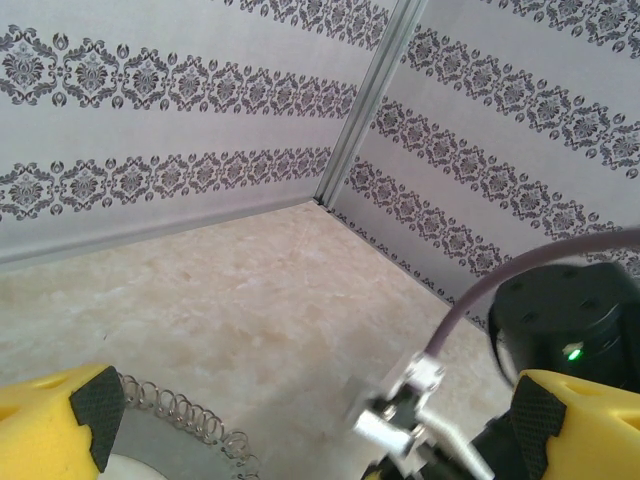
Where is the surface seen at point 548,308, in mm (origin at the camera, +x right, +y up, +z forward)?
(116, -32, 193)

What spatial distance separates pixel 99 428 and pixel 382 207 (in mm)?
781

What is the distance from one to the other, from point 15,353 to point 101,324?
0.247ft

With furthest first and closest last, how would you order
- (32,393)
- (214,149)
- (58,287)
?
(214,149)
(58,287)
(32,393)

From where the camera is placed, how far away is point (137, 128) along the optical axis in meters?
0.476

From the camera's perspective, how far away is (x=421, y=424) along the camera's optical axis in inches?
8.30

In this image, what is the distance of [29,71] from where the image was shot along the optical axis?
14.29 inches

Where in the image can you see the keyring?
(188, 412)

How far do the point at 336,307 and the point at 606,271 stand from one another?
0.401 m

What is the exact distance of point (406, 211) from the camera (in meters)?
0.804

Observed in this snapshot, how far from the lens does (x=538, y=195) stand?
0.651 metres

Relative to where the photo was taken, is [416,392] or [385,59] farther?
[385,59]

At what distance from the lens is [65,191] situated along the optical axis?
45.4 centimetres

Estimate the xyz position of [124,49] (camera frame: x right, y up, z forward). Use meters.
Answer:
(-0.201, 0.206, 0.414)

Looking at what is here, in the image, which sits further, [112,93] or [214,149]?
[214,149]

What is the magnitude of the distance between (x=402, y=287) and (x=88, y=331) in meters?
0.480

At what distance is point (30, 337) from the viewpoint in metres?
0.368

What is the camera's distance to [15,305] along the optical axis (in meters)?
0.388
